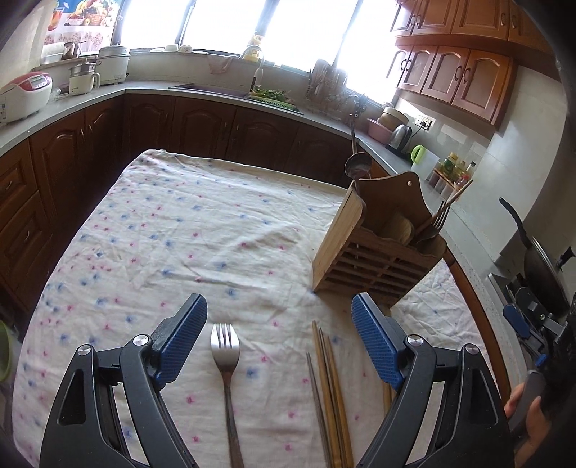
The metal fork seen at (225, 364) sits 7.0 in from the camera.
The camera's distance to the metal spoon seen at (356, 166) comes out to 8.9 in.
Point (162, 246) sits 10.5 in from the camera.
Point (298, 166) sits 50.3 in from the camera.
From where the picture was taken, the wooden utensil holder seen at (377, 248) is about 9.3 in away.
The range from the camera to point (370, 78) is 57.5 in.
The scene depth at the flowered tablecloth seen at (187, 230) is 11.9 in.
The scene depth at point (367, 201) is 10.4 in.
